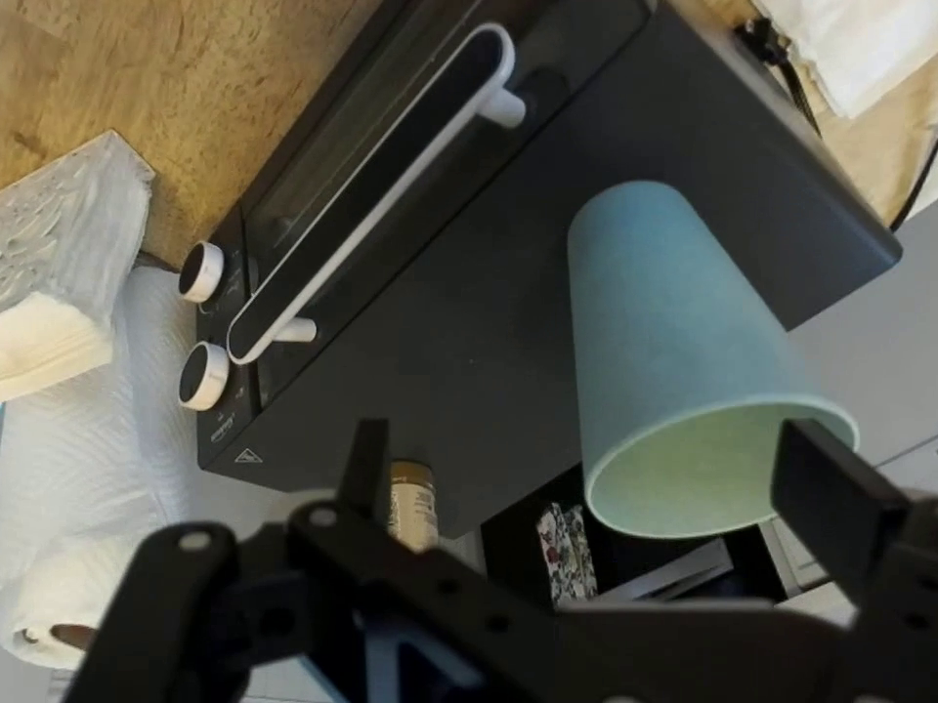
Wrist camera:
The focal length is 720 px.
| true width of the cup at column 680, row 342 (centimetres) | 8 |
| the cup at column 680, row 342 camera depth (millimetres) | 232 |
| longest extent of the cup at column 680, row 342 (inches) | 5 |
